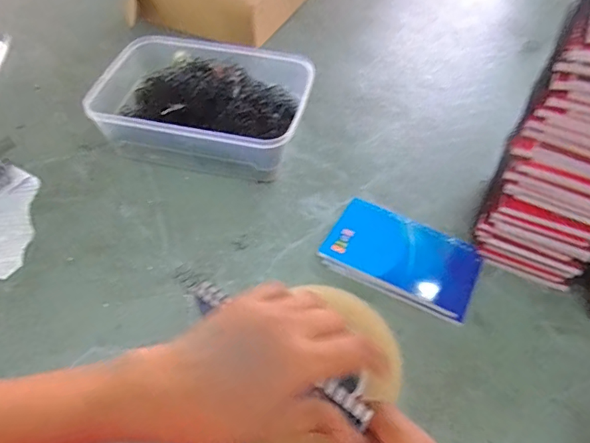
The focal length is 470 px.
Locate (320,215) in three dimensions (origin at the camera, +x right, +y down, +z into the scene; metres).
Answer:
(0.028, -0.007, 0.509)

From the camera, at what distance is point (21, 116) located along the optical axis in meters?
0.612

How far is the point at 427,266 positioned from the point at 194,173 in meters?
0.276

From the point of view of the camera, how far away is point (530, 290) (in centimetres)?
45.3

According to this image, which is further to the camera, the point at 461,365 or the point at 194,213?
the point at 194,213

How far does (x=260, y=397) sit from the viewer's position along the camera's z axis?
0.229 metres

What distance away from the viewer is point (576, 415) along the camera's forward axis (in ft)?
1.241

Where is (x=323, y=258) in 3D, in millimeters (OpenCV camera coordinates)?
(27, 36, 456)

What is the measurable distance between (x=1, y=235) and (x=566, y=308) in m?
0.563

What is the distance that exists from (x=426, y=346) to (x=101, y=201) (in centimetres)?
36.6

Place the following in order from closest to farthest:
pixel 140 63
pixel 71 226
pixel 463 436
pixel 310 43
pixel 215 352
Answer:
pixel 215 352 < pixel 463 436 < pixel 71 226 < pixel 140 63 < pixel 310 43

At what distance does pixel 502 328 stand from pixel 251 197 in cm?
28.5

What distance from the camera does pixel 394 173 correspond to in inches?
21.60

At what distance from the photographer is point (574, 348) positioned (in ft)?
1.364

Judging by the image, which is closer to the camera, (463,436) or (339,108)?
(463,436)

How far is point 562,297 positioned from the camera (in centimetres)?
45.0

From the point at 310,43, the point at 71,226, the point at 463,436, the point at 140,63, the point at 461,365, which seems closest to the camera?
the point at 463,436

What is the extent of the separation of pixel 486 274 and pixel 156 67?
44.9 centimetres

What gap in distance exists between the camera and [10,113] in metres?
0.618

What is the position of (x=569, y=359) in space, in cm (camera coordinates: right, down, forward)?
(23.7, 11.9, 40.9)

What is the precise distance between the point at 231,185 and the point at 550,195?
321 mm

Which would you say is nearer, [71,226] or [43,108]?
[71,226]

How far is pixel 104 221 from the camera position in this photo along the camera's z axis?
1.641ft
